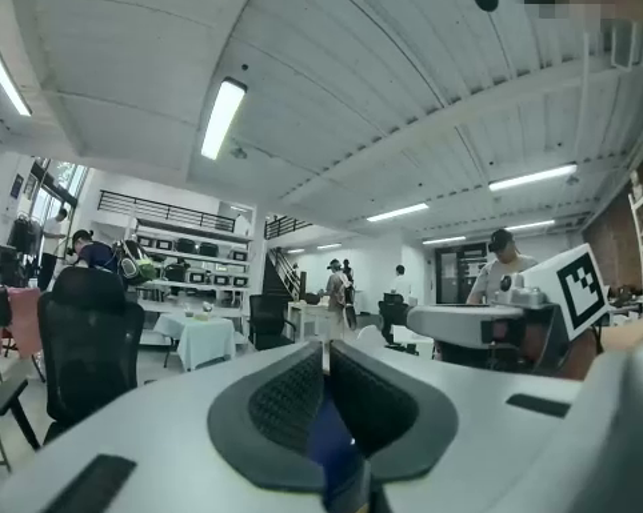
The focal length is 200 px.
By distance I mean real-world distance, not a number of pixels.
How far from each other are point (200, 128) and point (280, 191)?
194.9cm

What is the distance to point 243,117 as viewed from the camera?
6.007 feet

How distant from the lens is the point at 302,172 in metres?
2.978

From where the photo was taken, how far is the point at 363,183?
3156mm

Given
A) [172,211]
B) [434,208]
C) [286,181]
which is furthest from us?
[172,211]

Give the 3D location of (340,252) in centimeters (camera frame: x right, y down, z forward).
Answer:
(55.3, -11.5, 572.0)

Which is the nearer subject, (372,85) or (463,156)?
(372,85)

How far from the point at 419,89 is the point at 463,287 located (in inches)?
201.79

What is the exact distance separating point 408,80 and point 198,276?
349.6cm

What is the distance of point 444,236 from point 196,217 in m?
8.768

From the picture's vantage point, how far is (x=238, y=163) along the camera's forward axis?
271.6cm

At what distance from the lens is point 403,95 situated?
145.1 cm

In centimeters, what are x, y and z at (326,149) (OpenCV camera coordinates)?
(5.7, -138.5, 240.0)

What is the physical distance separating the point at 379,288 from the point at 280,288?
121.18 inches

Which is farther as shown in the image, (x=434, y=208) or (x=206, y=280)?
(x=434, y=208)

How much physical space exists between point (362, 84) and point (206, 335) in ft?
9.476

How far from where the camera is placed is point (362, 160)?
238.0 centimetres

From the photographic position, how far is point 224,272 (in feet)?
9.725

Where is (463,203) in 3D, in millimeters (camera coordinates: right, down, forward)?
(2796, -1032, 3366)

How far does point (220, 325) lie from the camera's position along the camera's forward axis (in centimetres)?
210.6

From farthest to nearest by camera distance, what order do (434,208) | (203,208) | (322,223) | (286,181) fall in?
(203,208) → (322,223) → (434,208) → (286,181)

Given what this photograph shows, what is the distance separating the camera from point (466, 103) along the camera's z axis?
132.1cm

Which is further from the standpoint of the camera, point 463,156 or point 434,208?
point 434,208
